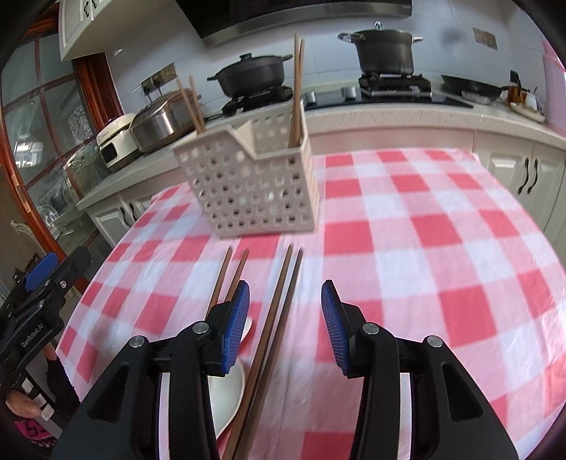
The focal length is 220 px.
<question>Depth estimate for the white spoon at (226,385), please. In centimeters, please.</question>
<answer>It's 13.7 centimeters away.</answer>
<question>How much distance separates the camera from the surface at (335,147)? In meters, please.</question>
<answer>Close to 0.439 meters.</answer>
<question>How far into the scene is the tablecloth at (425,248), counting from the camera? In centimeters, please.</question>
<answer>Depth: 20.1 centimeters.</answer>
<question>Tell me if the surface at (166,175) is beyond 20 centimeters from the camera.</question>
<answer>Yes</answer>
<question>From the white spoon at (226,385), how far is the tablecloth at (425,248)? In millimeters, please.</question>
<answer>My estimate is 232 millimeters.</answer>
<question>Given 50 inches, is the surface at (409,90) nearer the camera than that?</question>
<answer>Yes</answer>
